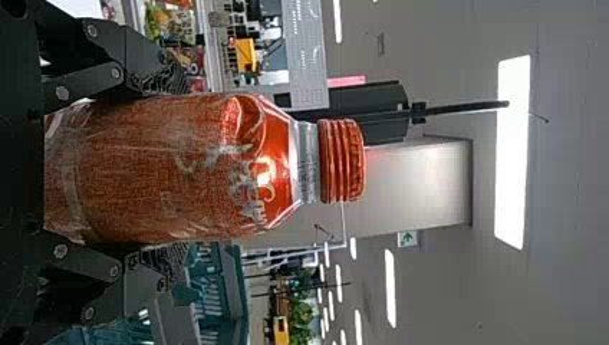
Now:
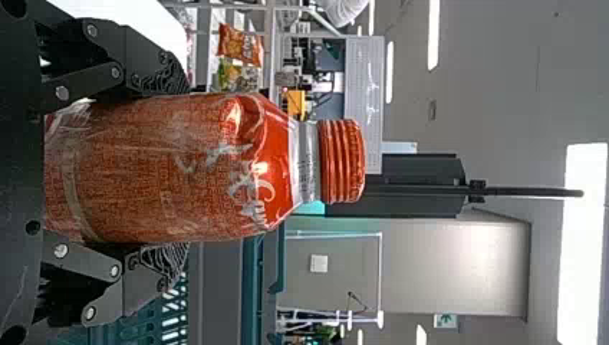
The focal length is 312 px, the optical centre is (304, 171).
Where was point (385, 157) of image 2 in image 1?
[332, 91]
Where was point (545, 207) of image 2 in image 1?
[481, 120]
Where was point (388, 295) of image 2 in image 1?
[351, 222]
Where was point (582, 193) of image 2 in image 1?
[508, 103]
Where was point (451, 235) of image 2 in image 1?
[401, 158]
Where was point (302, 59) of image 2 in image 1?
[245, 4]
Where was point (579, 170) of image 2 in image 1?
[509, 82]
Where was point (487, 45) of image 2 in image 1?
out of view
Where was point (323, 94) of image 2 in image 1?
[273, 41]
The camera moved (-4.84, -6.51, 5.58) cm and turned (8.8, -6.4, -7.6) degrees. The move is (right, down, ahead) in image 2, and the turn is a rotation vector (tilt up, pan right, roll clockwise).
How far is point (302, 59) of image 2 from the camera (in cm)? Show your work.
In image 1: (245, 4)
Lens distortion: small
Without the rotation = (245, 4) rotated by (-8.8, 6.4, 7.6) degrees = (301, 59)
Shift in x = 301 - 302 = -1 px, too small to triangulate
Depth ≈ 848.2 cm
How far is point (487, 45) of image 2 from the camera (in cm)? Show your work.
In image 1: out of view, so can't triangulate
Depth ≈ 295.4 cm
